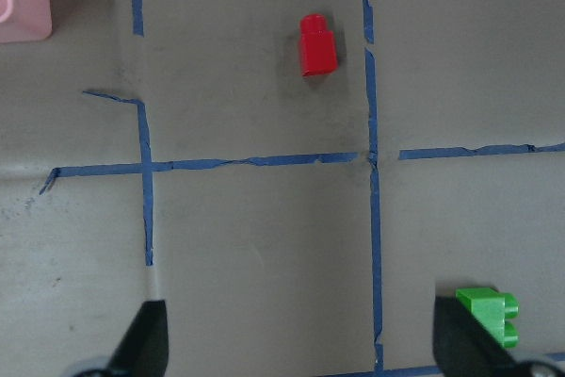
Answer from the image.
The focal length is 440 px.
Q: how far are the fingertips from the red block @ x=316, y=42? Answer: 31.5 centimetres
